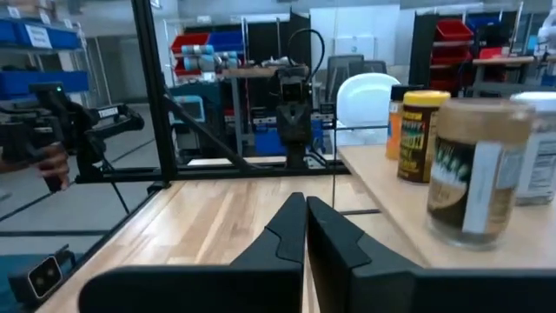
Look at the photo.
Operator: Would a leftward sideways sweep of the gripper, in the camera's view, be the direction that could clip the yellow-lidded jar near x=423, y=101?
Robot: No
Operator: If someone said the tan lid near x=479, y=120 is farther from the camera than the yellow-lidded jar, would they be right or wrong?
Robot: Wrong
Operator: If the gripper pushed the yellow-lidded jar sideways away from itself, which way would the yellow-lidded jar slide, right or left, from the camera's view?
Robot: Right
Operator: If this image were split down the middle into two tiles, which tile would lack the tan lid, right or left?
Robot: Left
Operator: If a lamp at the camera lit two equally pale objects, which would get more light, the tan lid or the yellow-lidded jar?
Robot: The tan lid
Operator: Should a planner that only sees the left half of the picture be able to grasp the tan lid?
Robot: No
